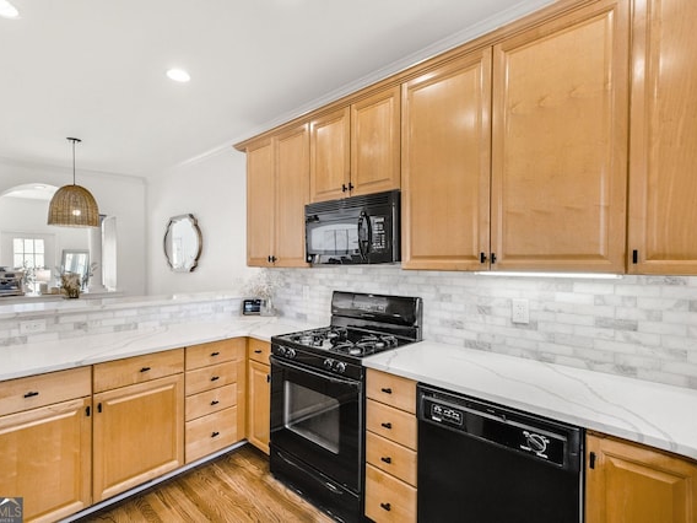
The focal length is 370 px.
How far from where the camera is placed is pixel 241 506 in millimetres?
2169

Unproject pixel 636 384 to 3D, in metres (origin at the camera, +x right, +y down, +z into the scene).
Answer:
(1.21, 0.52, 1.57)

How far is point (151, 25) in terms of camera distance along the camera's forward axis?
1.93 metres

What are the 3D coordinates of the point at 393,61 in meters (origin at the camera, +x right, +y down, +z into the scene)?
(0.29, -1.29, 2.37)

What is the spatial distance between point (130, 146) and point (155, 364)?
290 cm

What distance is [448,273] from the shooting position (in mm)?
2240

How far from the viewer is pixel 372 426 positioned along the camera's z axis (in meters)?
1.89

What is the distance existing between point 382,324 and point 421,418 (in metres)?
0.85

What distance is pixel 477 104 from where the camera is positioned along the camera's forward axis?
1.79 meters

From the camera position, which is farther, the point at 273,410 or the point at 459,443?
the point at 273,410

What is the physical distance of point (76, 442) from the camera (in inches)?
76.2

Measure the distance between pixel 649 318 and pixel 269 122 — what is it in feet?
10.1

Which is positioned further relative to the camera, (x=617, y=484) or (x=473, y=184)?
(x=473, y=184)

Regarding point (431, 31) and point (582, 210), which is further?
point (431, 31)

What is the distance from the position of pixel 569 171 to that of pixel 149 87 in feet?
9.12

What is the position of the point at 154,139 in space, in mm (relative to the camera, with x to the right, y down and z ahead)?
(-2046, -1283, 3795)

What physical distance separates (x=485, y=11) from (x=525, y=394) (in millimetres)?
1878

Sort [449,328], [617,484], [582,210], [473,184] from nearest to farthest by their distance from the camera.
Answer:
[617,484] → [582,210] → [473,184] → [449,328]

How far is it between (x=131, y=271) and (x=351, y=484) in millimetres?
4842

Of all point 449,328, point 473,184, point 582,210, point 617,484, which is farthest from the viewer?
point 449,328

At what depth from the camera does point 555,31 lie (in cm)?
156

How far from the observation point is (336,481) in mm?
2015

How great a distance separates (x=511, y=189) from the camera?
168cm
